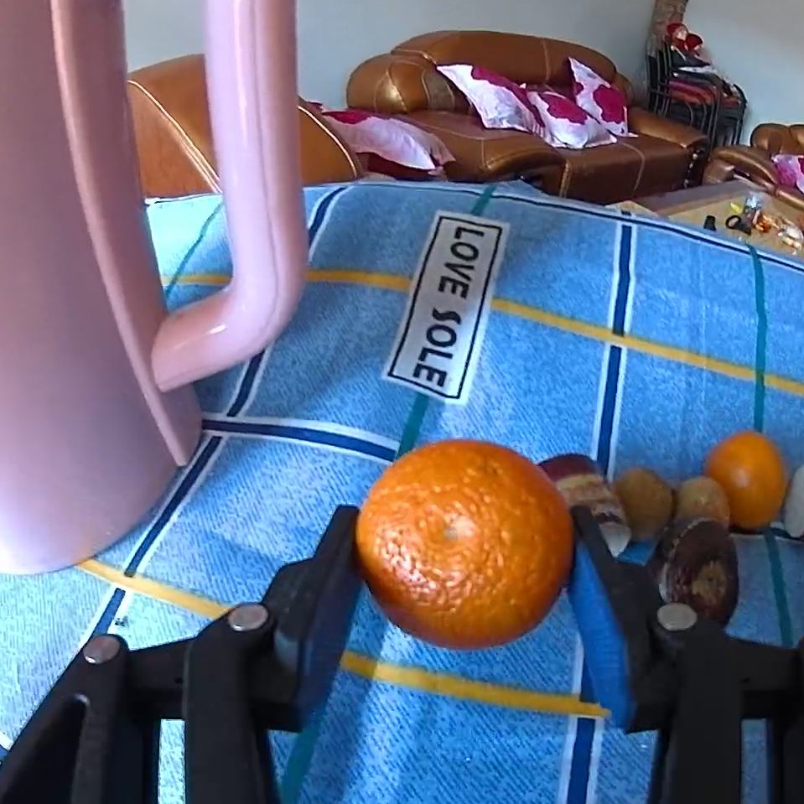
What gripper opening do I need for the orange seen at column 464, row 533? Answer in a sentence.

The orange seen at column 464, row 533 is roughly 4.3 cm across.

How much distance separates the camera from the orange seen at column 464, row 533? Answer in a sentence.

The estimated depth of the orange seen at column 464, row 533 from the camera is 9.4 cm.

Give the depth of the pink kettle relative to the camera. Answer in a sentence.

The camera sees the pink kettle at a depth of 11.5 cm.

